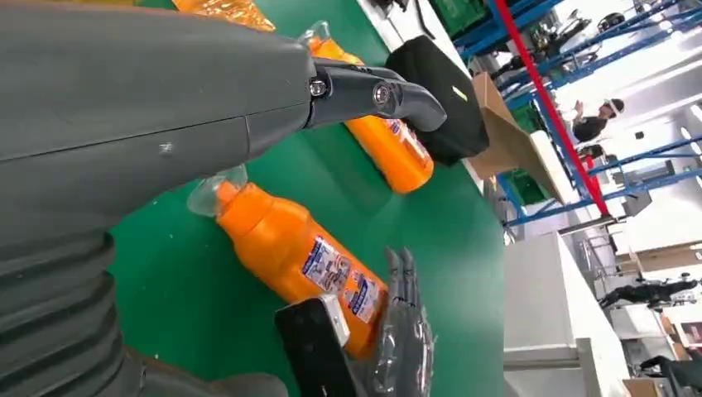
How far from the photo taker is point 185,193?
1.084 ft

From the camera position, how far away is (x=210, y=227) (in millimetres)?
335

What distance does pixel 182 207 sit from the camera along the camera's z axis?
1.059 ft
